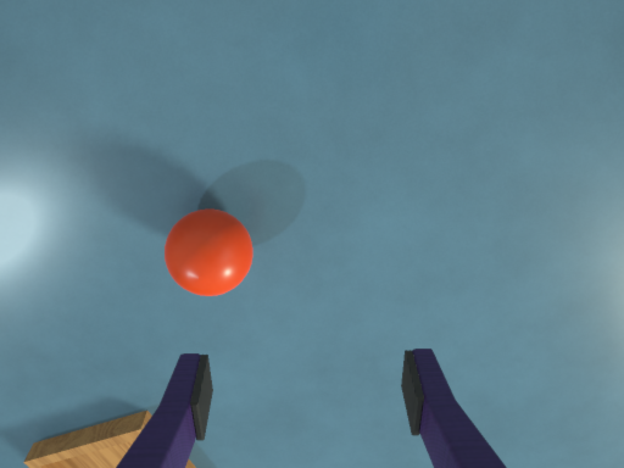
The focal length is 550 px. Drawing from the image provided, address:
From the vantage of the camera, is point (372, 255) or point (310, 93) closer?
point (310, 93)

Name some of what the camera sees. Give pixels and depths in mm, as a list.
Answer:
- ball [209, 252]: 251 mm

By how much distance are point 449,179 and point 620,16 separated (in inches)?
3.85

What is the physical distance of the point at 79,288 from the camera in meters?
0.31

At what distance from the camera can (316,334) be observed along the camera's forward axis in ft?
1.07

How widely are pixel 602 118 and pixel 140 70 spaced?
0.692 feet

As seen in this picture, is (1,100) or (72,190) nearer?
(1,100)

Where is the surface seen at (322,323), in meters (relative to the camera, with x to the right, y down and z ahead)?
(0.006, 0.052, 0.323)

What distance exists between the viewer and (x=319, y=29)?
0.771 ft

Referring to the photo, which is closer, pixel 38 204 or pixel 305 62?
pixel 305 62

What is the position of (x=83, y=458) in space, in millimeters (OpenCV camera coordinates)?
(-162, 160, 391)

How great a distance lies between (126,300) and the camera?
0.32 m

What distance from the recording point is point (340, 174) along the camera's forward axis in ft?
0.89

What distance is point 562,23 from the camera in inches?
9.11

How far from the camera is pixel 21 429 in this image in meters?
0.38

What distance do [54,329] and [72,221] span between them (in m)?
0.08

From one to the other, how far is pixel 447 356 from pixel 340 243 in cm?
10.5

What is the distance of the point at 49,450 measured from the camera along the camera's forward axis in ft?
1.23
